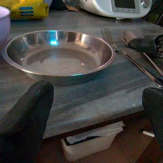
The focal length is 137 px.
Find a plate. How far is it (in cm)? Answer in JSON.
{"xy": [58, 54], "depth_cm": 23.4}
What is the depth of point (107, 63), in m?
0.176
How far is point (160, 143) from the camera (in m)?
0.076
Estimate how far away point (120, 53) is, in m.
0.271
